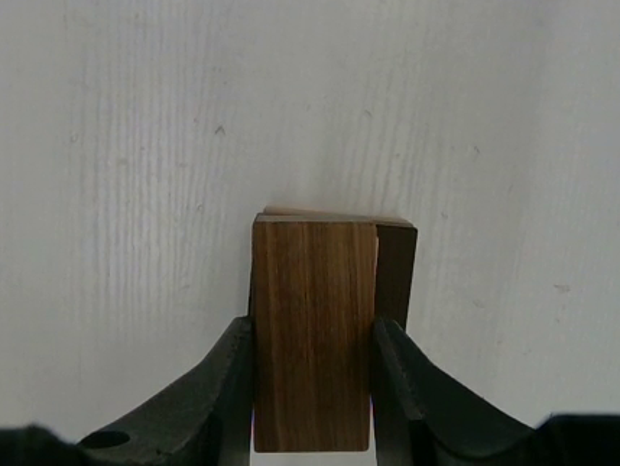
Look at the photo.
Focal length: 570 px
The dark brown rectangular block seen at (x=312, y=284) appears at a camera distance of 0.139 m.
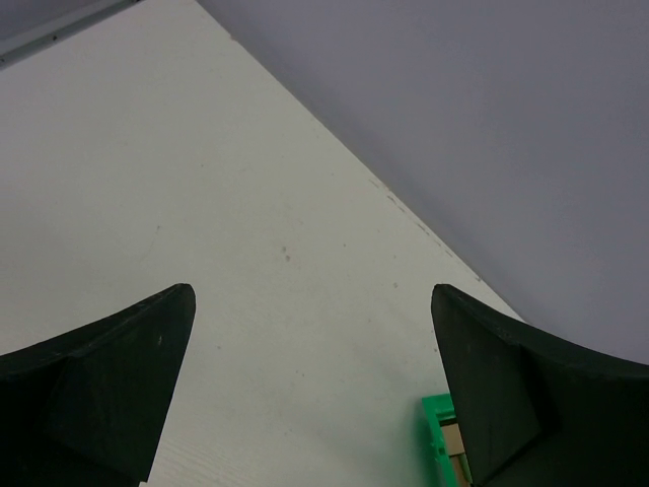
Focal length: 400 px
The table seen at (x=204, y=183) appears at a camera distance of 0.417 m.
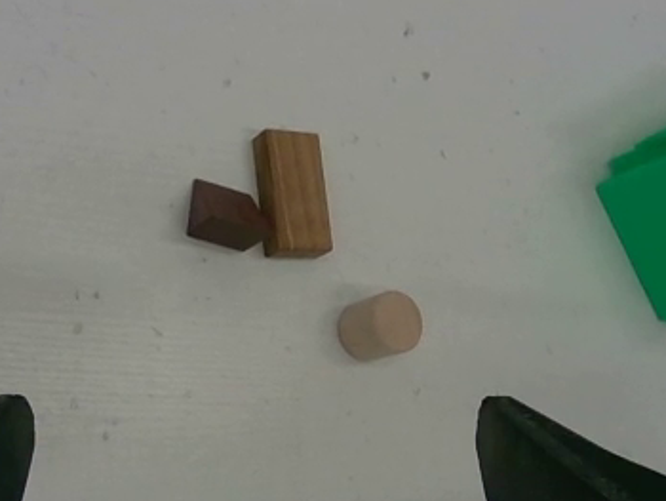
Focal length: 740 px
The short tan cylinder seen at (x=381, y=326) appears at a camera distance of 0.340 m.
